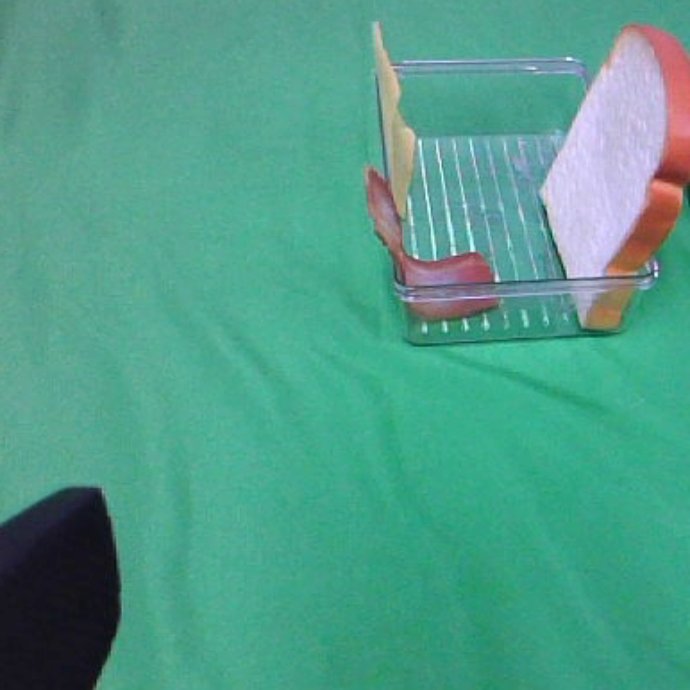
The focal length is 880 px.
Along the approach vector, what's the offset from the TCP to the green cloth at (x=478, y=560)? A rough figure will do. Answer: ~22 centimetres
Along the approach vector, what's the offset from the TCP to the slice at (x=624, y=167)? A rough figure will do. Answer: ~33 centimetres
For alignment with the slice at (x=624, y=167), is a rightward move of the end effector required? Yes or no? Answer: yes
